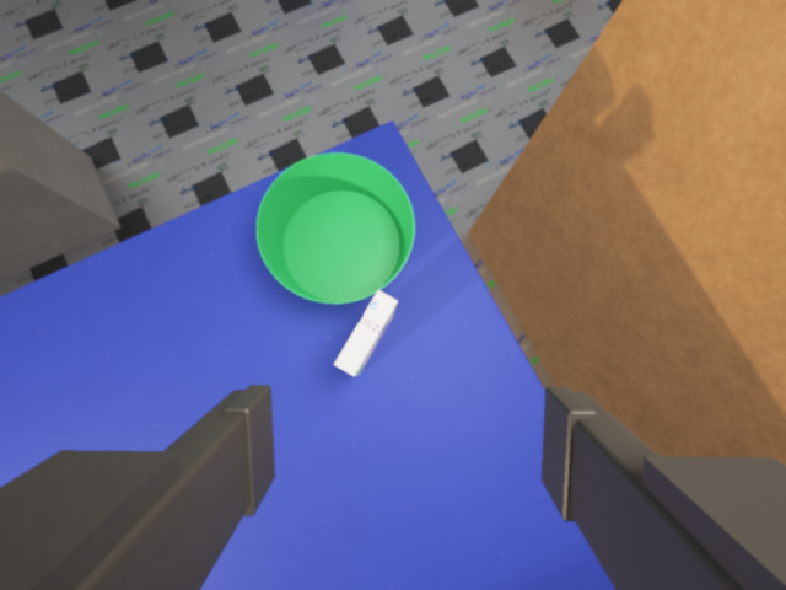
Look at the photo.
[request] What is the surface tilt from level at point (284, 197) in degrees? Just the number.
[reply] 81
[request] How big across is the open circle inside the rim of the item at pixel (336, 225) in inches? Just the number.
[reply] 6.3
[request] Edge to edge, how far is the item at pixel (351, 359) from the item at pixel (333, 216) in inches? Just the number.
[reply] 0.2
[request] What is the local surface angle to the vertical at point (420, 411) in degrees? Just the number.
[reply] 90
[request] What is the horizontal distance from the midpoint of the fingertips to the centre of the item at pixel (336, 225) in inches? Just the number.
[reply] 6.7
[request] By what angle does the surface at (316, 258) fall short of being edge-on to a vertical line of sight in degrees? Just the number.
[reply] 90
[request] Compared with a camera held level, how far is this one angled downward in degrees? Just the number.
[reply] 80
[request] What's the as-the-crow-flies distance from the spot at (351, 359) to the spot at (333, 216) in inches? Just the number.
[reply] 8.1
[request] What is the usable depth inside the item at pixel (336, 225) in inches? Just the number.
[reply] 2.6
